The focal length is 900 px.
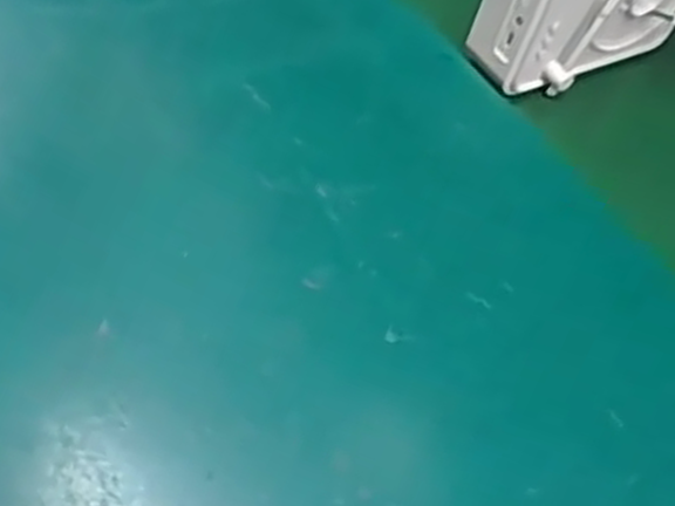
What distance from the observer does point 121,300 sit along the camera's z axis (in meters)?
0.414

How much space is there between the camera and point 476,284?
0.449m

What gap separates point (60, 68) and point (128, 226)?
0.123 metres

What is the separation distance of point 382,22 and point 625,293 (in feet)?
0.739

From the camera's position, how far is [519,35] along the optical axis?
534 mm

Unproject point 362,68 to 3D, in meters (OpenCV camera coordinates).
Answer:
(0.012, -0.105, 0.544)

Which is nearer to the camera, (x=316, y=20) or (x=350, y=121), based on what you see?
(x=350, y=121)

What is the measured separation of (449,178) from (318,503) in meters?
0.201

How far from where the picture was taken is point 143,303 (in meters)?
0.415

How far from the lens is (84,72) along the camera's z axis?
1.645 feet

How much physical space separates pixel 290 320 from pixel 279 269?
0.029 meters

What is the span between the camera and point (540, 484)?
38.6cm

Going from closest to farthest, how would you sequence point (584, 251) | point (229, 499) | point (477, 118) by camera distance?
point (229, 499)
point (584, 251)
point (477, 118)

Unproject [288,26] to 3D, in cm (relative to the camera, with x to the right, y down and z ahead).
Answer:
(-3.1, -13.4, 55.7)

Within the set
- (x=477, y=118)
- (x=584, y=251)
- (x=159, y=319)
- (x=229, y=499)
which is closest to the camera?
(x=229, y=499)

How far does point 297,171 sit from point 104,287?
122 millimetres

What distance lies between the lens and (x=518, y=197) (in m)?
0.497

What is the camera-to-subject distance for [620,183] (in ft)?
1.743

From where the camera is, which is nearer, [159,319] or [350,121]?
[159,319]

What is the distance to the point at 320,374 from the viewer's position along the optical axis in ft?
1.342

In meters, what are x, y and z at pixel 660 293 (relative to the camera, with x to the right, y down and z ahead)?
(0.156, 0.022, 0.474)

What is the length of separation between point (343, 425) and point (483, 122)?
0.718 feet

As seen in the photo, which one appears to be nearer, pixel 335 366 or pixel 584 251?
pixel 335 366
